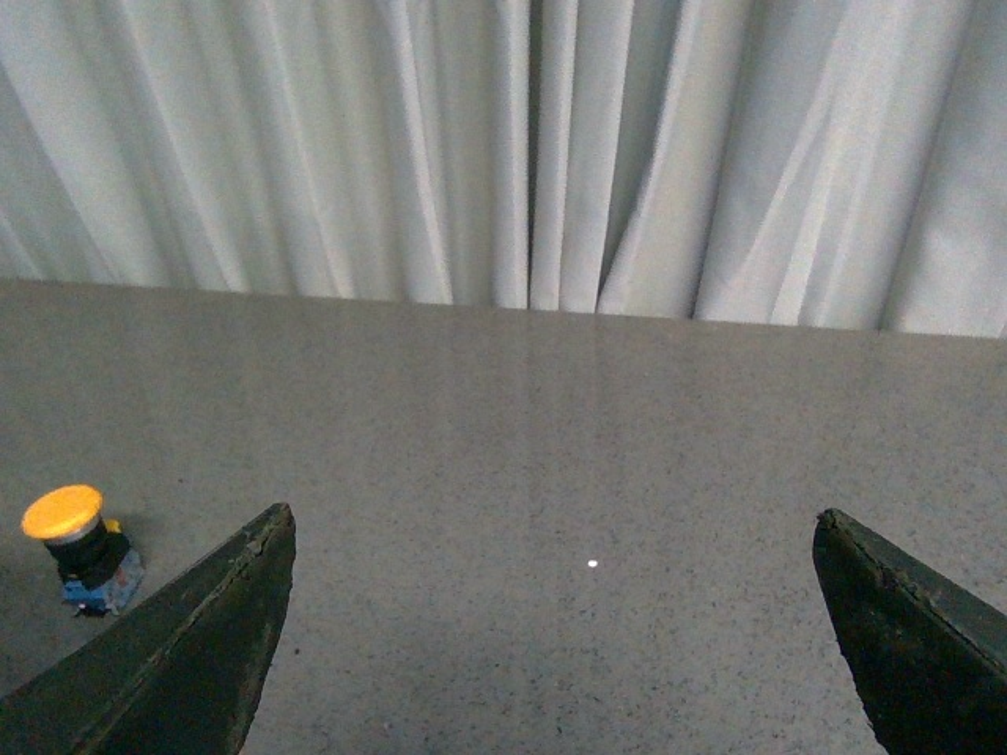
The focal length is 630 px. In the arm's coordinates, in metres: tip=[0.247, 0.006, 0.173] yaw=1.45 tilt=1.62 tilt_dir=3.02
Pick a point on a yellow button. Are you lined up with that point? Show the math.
Yellow button: at (65, 510)
Where the gripper would land if lowered straight down: below the picture
Error right in the picture: about -0.241 m
Error up in the picture: about 0.179 m
Picture right, in the arm's axes = (cos(yaw), sin(yaw)) = (cos(1.45), sin(1.45)) = (0.121, 0.993)
Picture up, in the arm's axes = (-sin(yaw), cos(yaw)) = (-0.993, 0.121)
Move = error right * picture right + error up * picture up = -0.241 * (0.121, 0.993) + 0.179 * (-0.993, 0.121) = (-0.207, -0.218) m
Target = tip + move = (0.247, 0.006) + (-0.207, -0.218) = (0.040, -0.212) m
Length of the move = sqrt((-0.207)^2 + (-0.218)^2) = 0.301 m
Lined up (within 0.02 m)? 0.301 >= 0.02, so no
